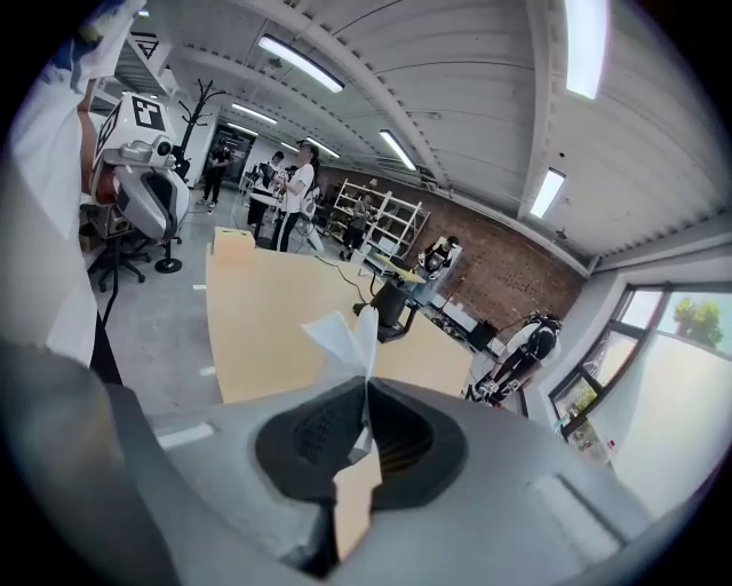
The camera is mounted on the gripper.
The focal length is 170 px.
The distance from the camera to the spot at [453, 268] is 12.4 ft.
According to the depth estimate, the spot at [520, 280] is 9.5 ft from the camera.
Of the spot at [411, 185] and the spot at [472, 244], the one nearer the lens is the spot at [472, 244].
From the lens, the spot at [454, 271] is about 12.3 ft away.
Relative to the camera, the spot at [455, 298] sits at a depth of 12.3 ft.
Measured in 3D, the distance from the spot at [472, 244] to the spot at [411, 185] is 7.9 ft.
